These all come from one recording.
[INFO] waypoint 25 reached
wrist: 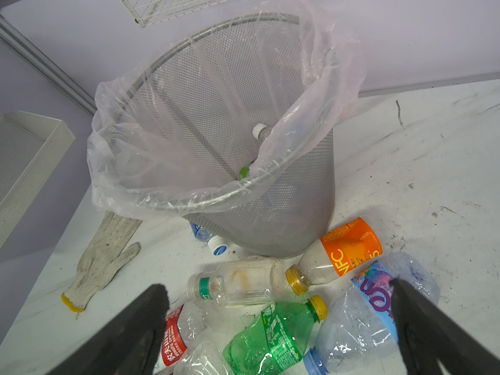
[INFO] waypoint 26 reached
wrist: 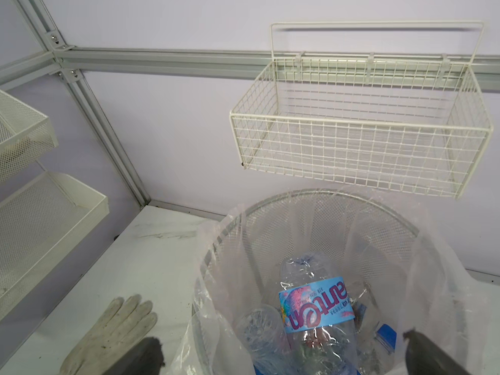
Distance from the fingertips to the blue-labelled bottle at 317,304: 0.228 m.
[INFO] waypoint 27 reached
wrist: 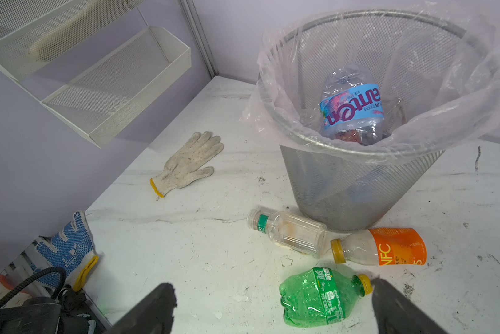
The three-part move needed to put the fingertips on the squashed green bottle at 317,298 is 0.079 m to the right, 0.234 m down and 0.152 m forward.
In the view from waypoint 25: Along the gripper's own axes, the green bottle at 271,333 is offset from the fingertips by 0.003 m to the left, 0.255 m down and 0.124 m forward.
